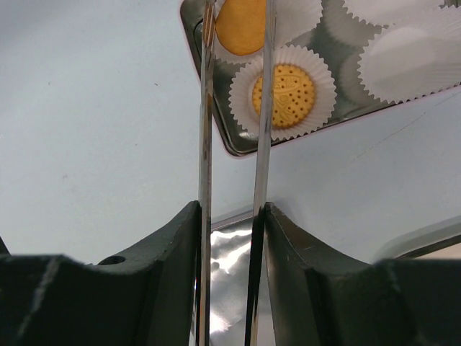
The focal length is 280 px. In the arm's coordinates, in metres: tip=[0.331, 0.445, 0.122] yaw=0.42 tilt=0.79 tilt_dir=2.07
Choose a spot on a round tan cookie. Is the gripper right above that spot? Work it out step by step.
Round tan cookie: at (293, 86)
Spot straight below the gripper: (242, 182)
Gap right in the image: about 0.041 m
Gap up in the image: about 0.077 m
Image right, in the arm's axes = (cos(yaw), sin(yaw)) = (cos(0.42), sin(0.42)) = (0.913, 0.408)
Image up, in the arm's axes = (-sin(yaw), cos(yaw)) = (-0.408, 0.913)
Move = gap right * image right + gap up * image up = 0.041 * (0.913, 0.408) + 0.077 * (-0.408, 0.913) = (0.006, 0.087) m
Target = tip + move = (0.331, 0.445) + (0.006, 0.087) = (0.337, 0.532) m
Length of the move = sqrt(0.006^2 + 0.087^2) = 0.087 m
Lined up (within 0.02 m)? 0.087 >= 0.02, so no
